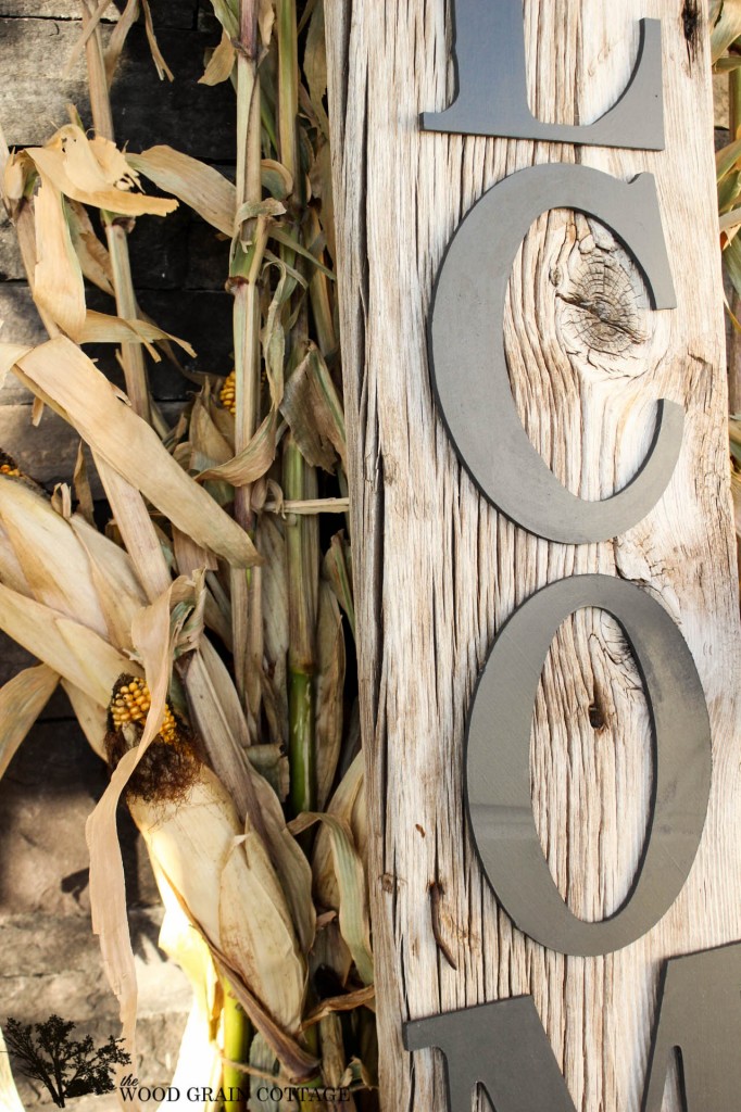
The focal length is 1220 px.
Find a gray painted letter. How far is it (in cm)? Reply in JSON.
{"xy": [512, 766], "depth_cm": 64.2}
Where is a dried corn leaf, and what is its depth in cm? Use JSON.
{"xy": [102, 817], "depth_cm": 65.0}
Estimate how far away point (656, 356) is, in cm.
69.4
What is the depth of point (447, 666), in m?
0.640
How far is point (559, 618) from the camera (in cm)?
65.9
